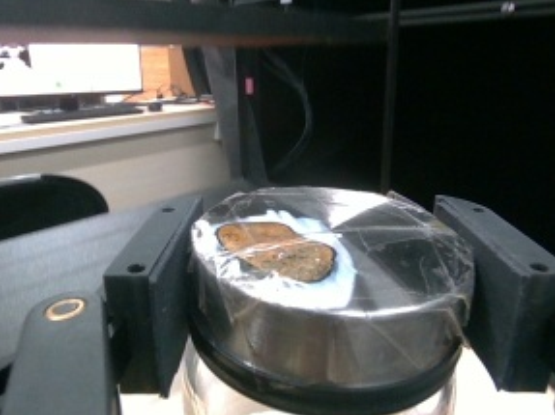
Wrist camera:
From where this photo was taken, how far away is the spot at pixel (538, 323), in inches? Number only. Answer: 2.8
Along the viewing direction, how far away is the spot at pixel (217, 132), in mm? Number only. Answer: 1796
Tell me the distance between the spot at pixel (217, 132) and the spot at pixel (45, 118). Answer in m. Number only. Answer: 0.649
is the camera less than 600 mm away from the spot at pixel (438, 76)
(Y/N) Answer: N.
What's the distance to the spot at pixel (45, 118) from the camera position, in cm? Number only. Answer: 148.6
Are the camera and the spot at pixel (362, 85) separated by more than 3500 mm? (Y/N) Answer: N.
